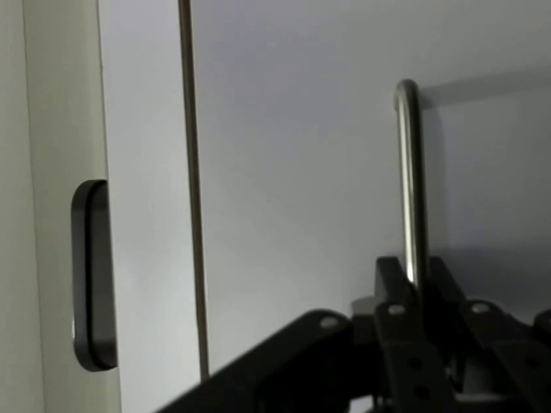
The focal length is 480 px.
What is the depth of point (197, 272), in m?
0.205
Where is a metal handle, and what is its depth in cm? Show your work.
Location: (408, 175)
Opposite edges: (405, 79), (420, 293)
Span in pixels = √((420 − 405)² + (293 − 79)²) = 215 px
Real span ≈ 7.9 cm
Distance from the camera = focal length × real span / span in pixels = 480 × 7.9 / 215 = 17.6 cm
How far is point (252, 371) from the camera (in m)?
0.101
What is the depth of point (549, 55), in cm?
17.3
